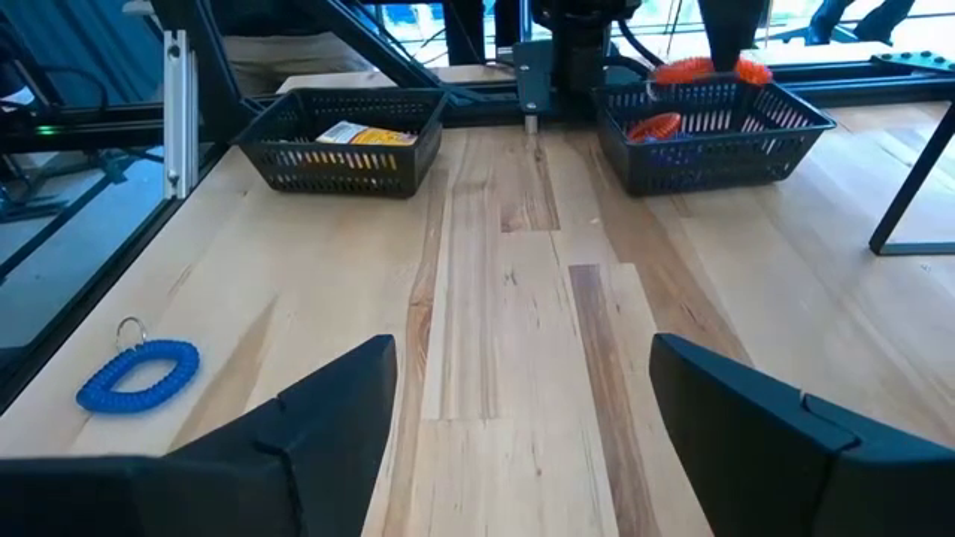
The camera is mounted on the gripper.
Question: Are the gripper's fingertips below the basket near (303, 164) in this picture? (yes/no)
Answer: Yes.

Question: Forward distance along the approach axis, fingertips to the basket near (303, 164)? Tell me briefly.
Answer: 29.4 cm ahead.

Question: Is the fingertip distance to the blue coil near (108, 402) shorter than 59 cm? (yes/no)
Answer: Yes.

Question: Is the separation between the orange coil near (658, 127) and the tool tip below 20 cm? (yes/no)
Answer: No.

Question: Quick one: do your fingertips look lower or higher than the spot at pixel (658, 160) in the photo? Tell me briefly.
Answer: In the photo, the fingertips appear lower than the spot at pixel (658, 160).

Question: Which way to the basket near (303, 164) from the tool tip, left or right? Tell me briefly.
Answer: Confirmed: left.

